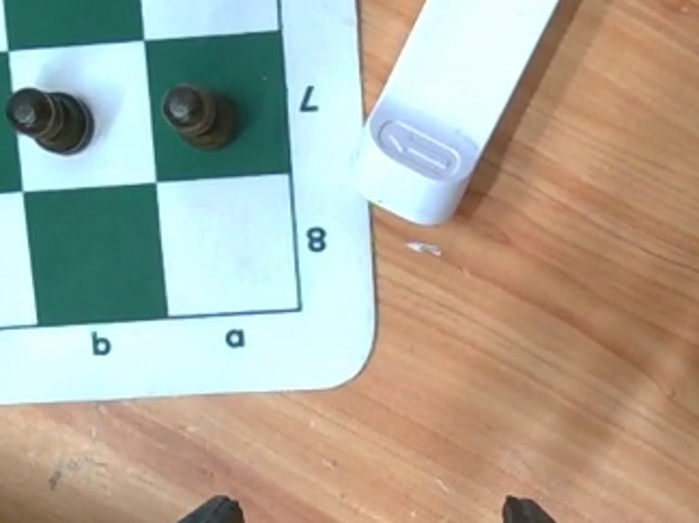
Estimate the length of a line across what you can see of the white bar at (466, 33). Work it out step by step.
Physical size ≈ 2.9 cm
Edges: (421, 11), (527, 64)
Size in pixels = √((527 − 421)² + (64 − 11)²) = 119 px
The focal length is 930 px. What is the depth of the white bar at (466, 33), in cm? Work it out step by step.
Depth = focal length × physical size ÷ size in pixels = 930 × 2.9 ÷ 119 = 22.7 cm
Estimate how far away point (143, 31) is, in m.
0.244
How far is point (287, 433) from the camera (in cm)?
26.1
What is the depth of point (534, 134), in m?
0.247
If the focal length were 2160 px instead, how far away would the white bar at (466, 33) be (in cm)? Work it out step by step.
Depth = focal length × physical size ÷ size in pixels = 2160 × 2.9 ÷ 119 = 52.6 cm
